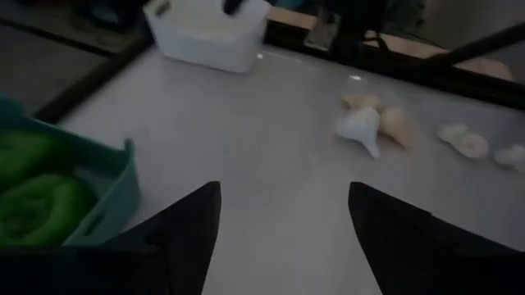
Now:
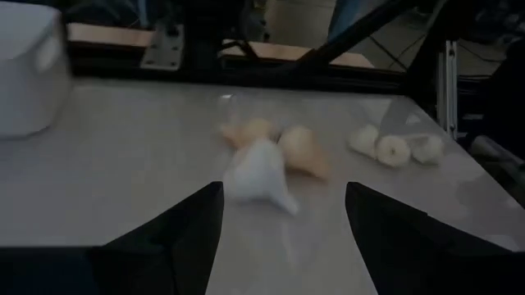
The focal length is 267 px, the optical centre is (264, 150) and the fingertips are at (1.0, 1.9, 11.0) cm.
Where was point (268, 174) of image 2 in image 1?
[365, 129]
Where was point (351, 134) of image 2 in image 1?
[442, 126]
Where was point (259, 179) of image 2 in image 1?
[358, 129]
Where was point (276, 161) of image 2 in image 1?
[373, 122]
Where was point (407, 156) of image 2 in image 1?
[484, 152]
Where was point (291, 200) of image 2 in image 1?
[376, 150]
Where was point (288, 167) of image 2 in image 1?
[380, 131]
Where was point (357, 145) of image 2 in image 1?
[443, 134]
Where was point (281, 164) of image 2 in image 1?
[376, 126]
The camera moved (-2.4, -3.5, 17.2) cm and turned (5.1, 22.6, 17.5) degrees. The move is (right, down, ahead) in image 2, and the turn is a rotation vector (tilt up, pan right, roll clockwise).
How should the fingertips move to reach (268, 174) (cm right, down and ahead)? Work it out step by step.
In image 1: (365, 129)
Lens distortion: small
With the camera's turn undone = (365, 129) rotated by (-5.1, -22.6, -17.5) degrees = (250, 141)
Disparity in y = 141 - 174 = -33 px
Pixels from centre = 141 - 150 = -9 px
Depth = (focal length * move down - pixels from centre * move ahead) / disparity = (267 * (-3.5) - (-9) * 17.2) / (-33) = (-934.5 - (-154.8)) / (-33) = -779.7 / (-33) = 23.6 cm
Right of the camera = (x - centre x) * depth / focal length = (268 - 264) * 23.6 / 267 = 0.4 cm
Down from the camera = (y - centre y) * depth / focal length = (174 - 150) * 23.6 / 267 = 2.1 cm
Offset = (right, down, depth) - fingertips = (0.4, 2.1, 23.6) - (1.0, 1.9, 11.0) = (-0.6, 0.2, 12.6) cm
If I closed now, would that point be between the fingertips? no
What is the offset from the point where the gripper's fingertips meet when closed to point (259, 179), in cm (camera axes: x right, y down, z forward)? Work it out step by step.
In image 1: (358, 129)
Lens distortion: small
With the camera's turn undone = (358, 129) rotated by (-5.1, -22.6, -17.5) degrees = (244, 143)
Disparity in y = 143 - 179 = -36 px
Pixels from centre = 143 - 150 = -7 px
Depth = (focal length * move down - pixels from centre * move ahead) / disparity = (267 * (-3.5) - (-7) * 17.2) / (-36) = (-934.5 - (-120.4)) / (-36) = -814.1 / (-36) = 22.6 cm
Right of the camera = (x - centre x) * depth / focal length = (259 - 264) * 22.6 / 267 = -0.4 cm
Down from the camera = (y - centre y) * depth / focal length = (179 - 150) * 22.6 / 267 = 2.5 cm
Offset = (right, down, depth) - fingertips = (-0.4, 2.5, 22.6) - (1.0, 1.9, 11.0) = (-1.4, 0.6, 11.6) cm
If I closed now, would that point be between the fingertips? no
